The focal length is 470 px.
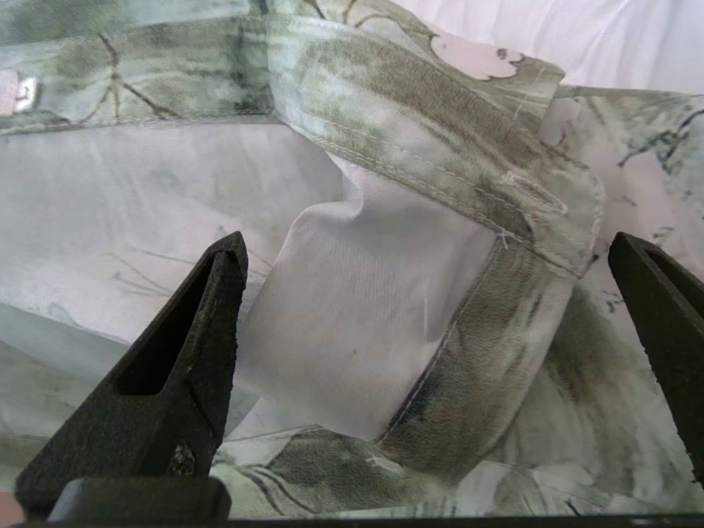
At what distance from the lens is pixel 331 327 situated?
12.0 centimetres

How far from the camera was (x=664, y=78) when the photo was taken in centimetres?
19.4

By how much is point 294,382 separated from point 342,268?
3.1cm

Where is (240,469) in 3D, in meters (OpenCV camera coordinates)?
(-0.035, 0.066, 0.154)

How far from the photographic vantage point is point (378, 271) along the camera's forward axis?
12.0 cm

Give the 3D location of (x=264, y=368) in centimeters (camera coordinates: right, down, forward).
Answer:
(-2.2, 2.7, 12.3)

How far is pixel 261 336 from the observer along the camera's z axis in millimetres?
123

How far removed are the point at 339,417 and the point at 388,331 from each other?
0.081 ft

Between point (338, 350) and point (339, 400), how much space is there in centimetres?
1.3

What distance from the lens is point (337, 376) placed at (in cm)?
11.8

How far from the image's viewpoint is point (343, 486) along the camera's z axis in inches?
5.61

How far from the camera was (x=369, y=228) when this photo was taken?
11.8 centimetres

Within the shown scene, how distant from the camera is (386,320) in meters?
0.119

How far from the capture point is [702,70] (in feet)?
0.598

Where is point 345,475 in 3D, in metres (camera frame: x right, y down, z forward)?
(-0.001, 0.063, 0.142)

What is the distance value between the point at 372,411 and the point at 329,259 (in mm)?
39
